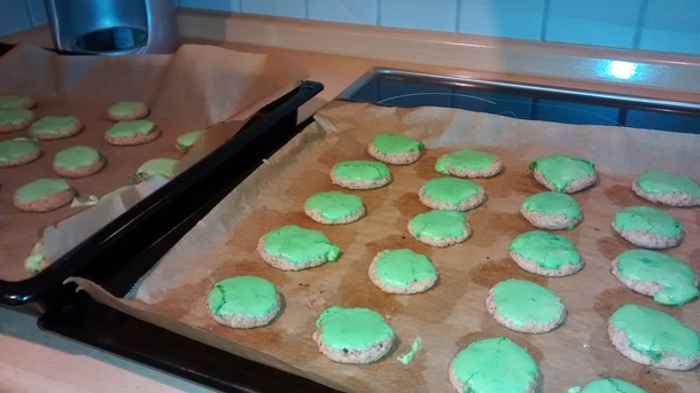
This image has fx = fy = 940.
Question: What's your best estimate of how long the green icing near <655, 332> is in centimetres?
Answer: around 5.1 cm

Question: Please tell me how long the round cookie near <656, 276> is. In centimetres, please.
Answer: around 5.3 cm

Question: How much is the distance from the round cookie near <656, 276> to the green icing near <655, 332> in centimetres?
Answer: around 5.1 cm

Question: What is the distance between the camera and the green icing near <655, 332> in centimetres?
Answer: around 51.3 cm

